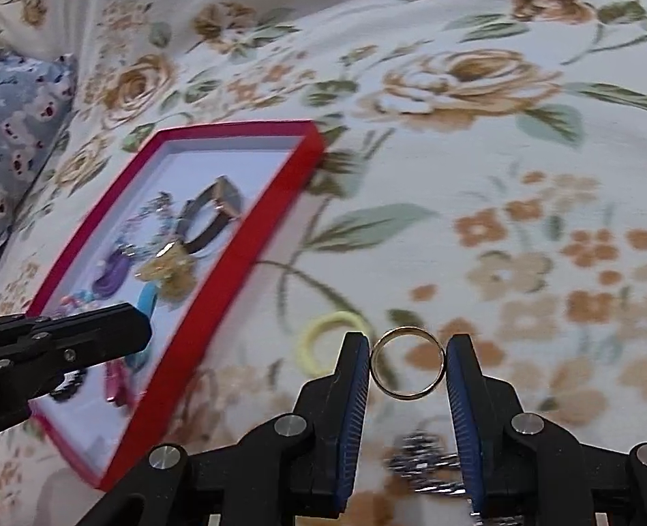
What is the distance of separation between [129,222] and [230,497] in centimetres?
35.0

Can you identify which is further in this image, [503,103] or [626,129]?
[503,103]

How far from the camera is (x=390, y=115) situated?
0.300 m

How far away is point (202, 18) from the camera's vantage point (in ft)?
1.733

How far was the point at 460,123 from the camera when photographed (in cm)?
25.9

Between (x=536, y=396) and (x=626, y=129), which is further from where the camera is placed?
(x=626, y=129)

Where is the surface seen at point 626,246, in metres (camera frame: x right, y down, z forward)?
(0.141, -0.006, 0.159)

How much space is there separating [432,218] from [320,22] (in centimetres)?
37.4

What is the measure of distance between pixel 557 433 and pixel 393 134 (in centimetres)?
25.1

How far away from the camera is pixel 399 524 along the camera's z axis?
0.133 meters

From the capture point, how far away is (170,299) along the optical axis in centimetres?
28.5

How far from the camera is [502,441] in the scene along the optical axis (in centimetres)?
7.3

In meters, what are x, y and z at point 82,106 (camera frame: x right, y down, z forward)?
(-0.481, -0.283, 0.675)

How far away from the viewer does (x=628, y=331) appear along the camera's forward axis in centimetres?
13.8

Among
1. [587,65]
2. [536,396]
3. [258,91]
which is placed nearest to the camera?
[536,396]

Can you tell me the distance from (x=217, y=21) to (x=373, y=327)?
0.535 meters

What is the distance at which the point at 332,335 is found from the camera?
0.677 ft

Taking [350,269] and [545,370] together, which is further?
[350,269]

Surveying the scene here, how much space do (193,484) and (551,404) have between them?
132mm

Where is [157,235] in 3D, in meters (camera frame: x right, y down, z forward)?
(-0.141, -0.021, 0.334)

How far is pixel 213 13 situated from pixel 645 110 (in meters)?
0.559

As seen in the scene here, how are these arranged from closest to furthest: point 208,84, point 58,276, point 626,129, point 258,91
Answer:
point 626,129 → point 58,276 → point 258,91 → point 208,84

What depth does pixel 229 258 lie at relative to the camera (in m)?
0.250
